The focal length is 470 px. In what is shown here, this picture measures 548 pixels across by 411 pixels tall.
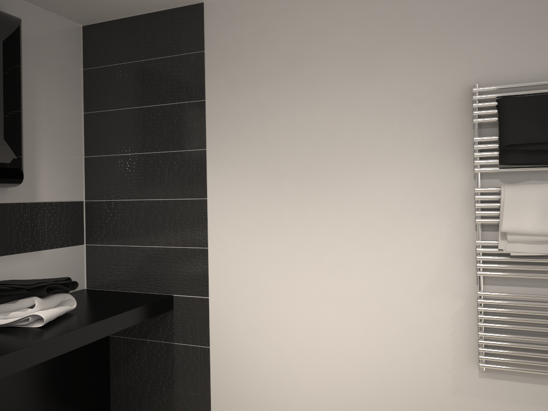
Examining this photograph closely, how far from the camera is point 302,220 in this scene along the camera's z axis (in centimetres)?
248

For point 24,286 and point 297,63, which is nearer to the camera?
point 24,286

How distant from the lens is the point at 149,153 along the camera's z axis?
2.84 meters

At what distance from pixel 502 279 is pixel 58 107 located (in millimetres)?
2589

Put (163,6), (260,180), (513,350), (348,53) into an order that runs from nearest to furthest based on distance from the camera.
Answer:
(513,350), (348,53), (260,180), (163,6)

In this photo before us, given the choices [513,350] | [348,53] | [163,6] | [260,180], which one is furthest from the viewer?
[163,6]

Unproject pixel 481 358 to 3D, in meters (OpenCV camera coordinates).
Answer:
(0.92, 0.75, 2.11)

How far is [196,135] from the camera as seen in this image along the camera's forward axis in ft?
8.91

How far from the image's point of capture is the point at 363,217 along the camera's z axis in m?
2.36

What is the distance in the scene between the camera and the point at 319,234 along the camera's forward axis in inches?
96.2

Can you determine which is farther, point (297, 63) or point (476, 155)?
point (297, 63)

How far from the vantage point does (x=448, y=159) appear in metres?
2.21

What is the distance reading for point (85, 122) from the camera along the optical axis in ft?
9.92

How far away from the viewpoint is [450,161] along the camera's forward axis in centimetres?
221

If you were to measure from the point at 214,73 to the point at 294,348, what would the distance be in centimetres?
157

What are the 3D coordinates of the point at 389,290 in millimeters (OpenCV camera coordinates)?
(561, 489, 2309)

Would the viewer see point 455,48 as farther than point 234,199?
No

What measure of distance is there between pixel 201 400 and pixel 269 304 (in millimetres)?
720

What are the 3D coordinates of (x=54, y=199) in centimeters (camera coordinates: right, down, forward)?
(-130, 6, 281)

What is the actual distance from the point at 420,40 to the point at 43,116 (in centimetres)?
211

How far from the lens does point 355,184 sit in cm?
237

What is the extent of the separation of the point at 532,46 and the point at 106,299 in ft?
8.21

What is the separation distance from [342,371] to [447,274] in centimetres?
72
